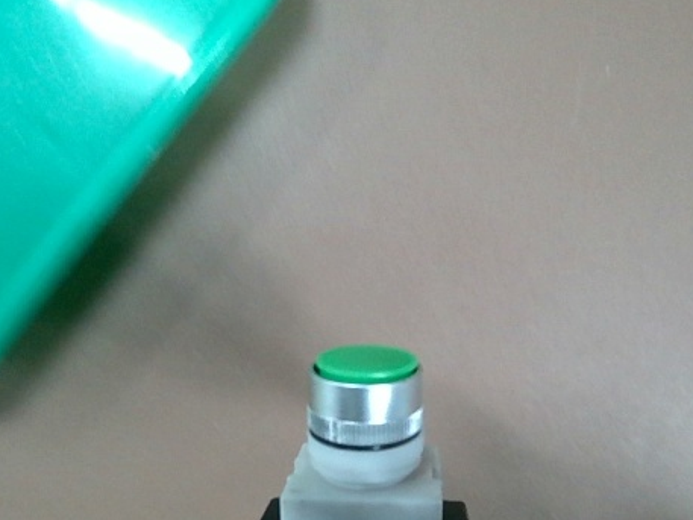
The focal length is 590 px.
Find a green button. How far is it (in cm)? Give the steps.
Pixel: (363, 363)
Edge pixels: (316, 364), (417, 364)
Span in the image = 417 - 316 = 101 px
Real span ≈ 2.3 cm
Depth = focal length * real span / span in the image = 590 * 2.3 / 101 = 13.4 cm
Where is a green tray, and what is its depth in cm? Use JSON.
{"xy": [59, 75], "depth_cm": 24.5}
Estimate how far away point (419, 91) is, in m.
0.25
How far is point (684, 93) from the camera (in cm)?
25.0
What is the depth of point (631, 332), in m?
0.26
